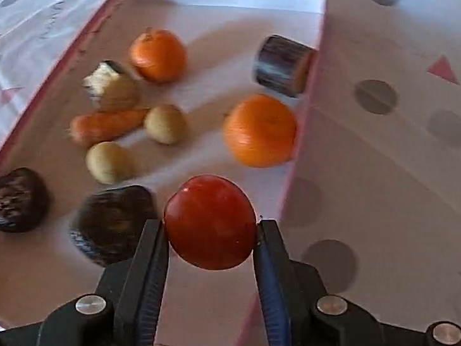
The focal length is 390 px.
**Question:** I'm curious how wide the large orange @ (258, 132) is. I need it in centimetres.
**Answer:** 4.0

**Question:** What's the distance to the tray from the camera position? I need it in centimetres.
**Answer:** 21.3

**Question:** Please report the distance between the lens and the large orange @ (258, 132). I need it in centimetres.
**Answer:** 20.6

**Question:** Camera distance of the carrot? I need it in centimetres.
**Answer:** 25.1

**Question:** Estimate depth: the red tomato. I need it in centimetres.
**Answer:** 11.2

